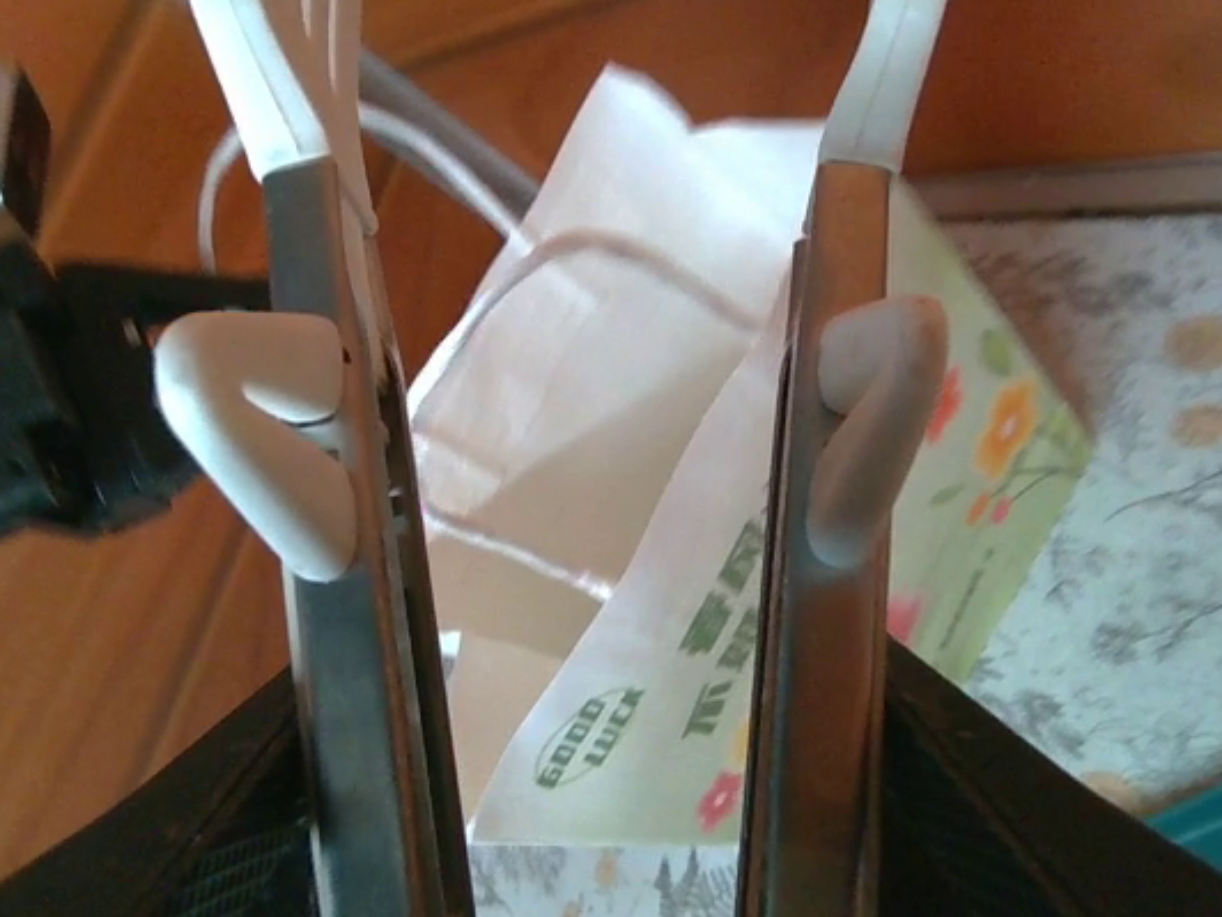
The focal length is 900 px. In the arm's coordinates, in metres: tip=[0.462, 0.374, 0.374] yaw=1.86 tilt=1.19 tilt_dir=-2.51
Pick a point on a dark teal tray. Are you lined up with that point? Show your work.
Dark teal tray: pixel (1216, 826)
Going straight down, the gripper lands at: (598, 675)
Gap right in the image: about 0.005 m
Gap up in the image: about 0.016 m (as if seen from straight overhead; perspective puts the point's pixel below the landing spot)
Image right, in the arm's axes = (cos(yaw), sin(yaw)) = (cos(1.86), sin(1.86)) = (-0.285, 0.958)
Image up, in the arm's axes = (-sin(yaw), cos(yaw)) = (-0.958, -0.285)
Move = gap right * image right + gap up * image up = 0.005 * (-0.285, 0.958) + 0.016 * (-0.958, -0.285) = (-0.017, 0.000) m
New position = tip + move = (0.462, 0.374) + (-0.017, 0.000) = (0.445, 0.374) m
Distance to move = sqrt((-0.017)^2 + 0.000^2) = 0.017 m
Lined up (within 0.02 m)? 0.017 < 0.02, so yes
